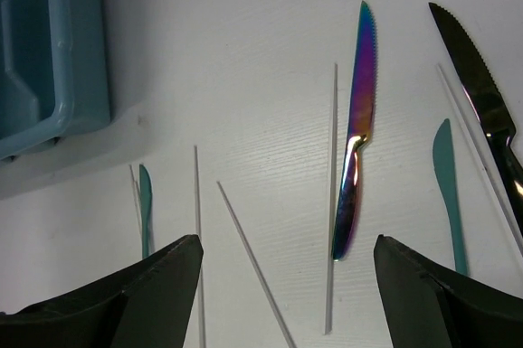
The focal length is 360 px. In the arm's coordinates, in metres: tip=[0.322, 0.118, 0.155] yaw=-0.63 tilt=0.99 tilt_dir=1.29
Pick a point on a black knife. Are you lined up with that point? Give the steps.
Black knife: at (499, 127)
Spot straight below the gripper: (378, 226)
Gap right in the picture ~ 0.085 m
Gap up in the picture ~ 0.070 m
Picture right, in the arm's axes = (cos(yaw), sin(yaw)) = (cos(-0.63), sin(-0.63)) = (0.808, -0.589)
Picture up, in the arm's axes = (-sin(yaw), cos(yaw)) = (0.589, 0.808)
Move = gap right * picture right + gap up * picture up = 0.085 * (0.808, -0.589) + 0.070 * (0.589, 0.808) = (0.110, 0.006) m
Goal = tip + move = (0.322, 0.118) + (0.110, 0.006) = (0.432, 0.124) m
Distance to move = sqrt(0.110**2 + 0.006**2) = 0.110 m
Lined up (within 0.02 m)? 0.110 >= 0.02, so no
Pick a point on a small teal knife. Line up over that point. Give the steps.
Small teal knife: at (444, 161)
Spot straight below the gripper: (378, 226)
Gap right in the picture ~ 0.051 m
Gap up in the picture ~ 0.049 m
Picture right, in the arm's axes = (cos(yaw), sin(yaw)) = (cos(-0.63), sin(-0.63)) = (0.808, -0.589)
Picture up, in the arm's axes = (-sin(yaw), cos(yaw)) = (0.589, 0.808)
Move = gap right * picture right + gap up * picture up = 0.051 * (0.808, -0.589) + 0.049 * (0.589, 0.808) = (0.070, 0.010) m
Goal = tip + move = (0.322, 0.118) + (0.070, 0.010) = (0.392, 0.128) m
Distance to move = sqrt(0.070**2 + 0.010**2) = 0.071 m
Already lined up (within 0.02 m)? 0.071 >= 0.02, so no
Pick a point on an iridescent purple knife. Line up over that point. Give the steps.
Iridescent purple knife: at (362, 107)
Spot straight below the gripper: (378, 226)
Gap right in the picture ~ -0.010 m
Gap up in the picture ~ 0.098 m
Picture right, in the arm's axes = (cos(yaw), sin(yaw)) = (cos(-0.63), sin(-0.63)) = (0.808, -0.589)
Picture up, in the arm's axes = (-sin(yaw), cos(yaw)) = (0.589, 0.808)
Move = gap right * picture right + gap up * picture up = -0.010 * (0.808, -0.589) + 0.098 * (0.589, 0.808) = (0.050, 0.085) m
Goal = tip + move = (0.322, 0.118) + (0.050, 0.085) = (0.372, 0.203) m
Distance to move = sqrt(0.050**2 + 0.085**2) = 0.099 m
Already lined up (within 0.02 m)? 0.099 >= 0.02, so no
